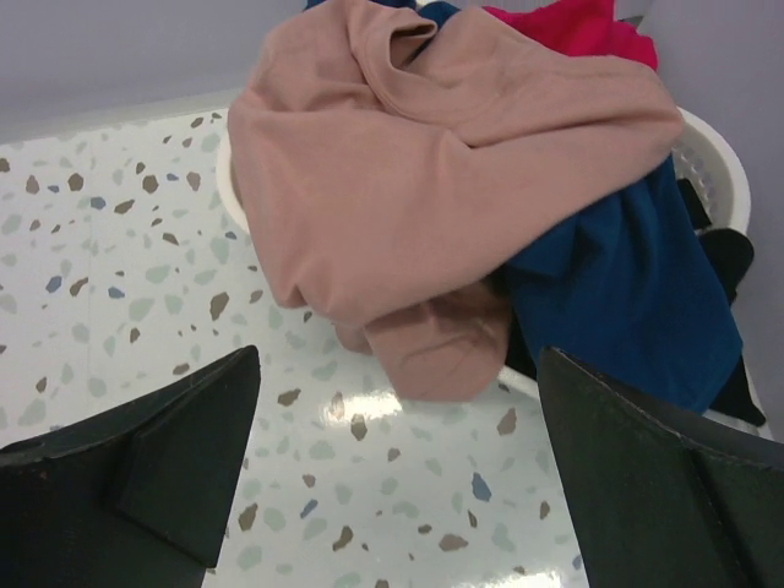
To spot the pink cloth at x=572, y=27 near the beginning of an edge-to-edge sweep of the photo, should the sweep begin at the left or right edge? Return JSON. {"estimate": "right"}
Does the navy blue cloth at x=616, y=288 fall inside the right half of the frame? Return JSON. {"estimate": "yes"}
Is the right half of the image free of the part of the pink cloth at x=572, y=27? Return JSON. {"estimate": "no"}
